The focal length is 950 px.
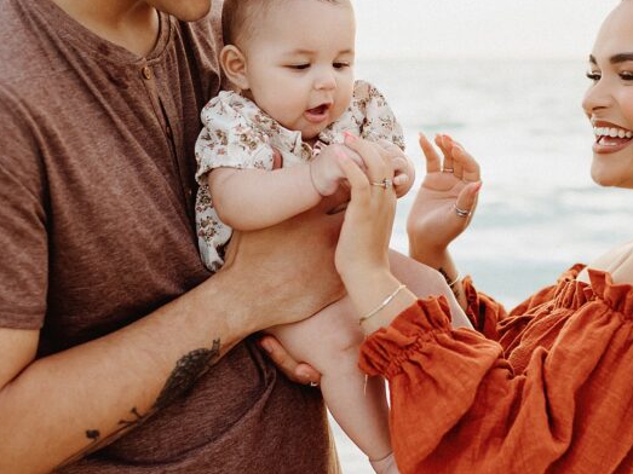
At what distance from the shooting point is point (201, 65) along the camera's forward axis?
7.56 feet

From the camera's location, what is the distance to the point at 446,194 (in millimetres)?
2771

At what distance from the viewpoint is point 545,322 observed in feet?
7.83

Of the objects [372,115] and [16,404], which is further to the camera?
[372,115]

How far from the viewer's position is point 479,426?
2.06 meters

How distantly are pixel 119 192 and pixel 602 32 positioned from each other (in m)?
1.30

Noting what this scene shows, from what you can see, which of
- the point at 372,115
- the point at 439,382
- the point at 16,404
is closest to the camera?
the point at 16,404

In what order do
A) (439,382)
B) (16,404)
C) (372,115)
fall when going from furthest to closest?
(372,115) → (439,382) → (16,404)

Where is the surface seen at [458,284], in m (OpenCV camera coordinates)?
(0.41, 0.14, 2.75)

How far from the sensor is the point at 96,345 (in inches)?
73.9

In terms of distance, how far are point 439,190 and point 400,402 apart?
87cm

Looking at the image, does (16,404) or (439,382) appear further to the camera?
(439,382)

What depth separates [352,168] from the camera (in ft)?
6.79

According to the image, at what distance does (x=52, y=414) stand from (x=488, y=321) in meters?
1.33

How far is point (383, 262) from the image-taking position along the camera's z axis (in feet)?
7.07

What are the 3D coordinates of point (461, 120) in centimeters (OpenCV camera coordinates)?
(311, -250, 2022)

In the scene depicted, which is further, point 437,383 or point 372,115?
point 372,115

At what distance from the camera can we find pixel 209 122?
2.16m

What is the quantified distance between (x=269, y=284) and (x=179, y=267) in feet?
0.64

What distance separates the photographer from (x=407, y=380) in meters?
2.10

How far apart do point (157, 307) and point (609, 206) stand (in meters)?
11.9

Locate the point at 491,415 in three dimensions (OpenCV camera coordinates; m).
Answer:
(0.38, 0.39, 2.04)

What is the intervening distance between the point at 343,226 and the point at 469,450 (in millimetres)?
567
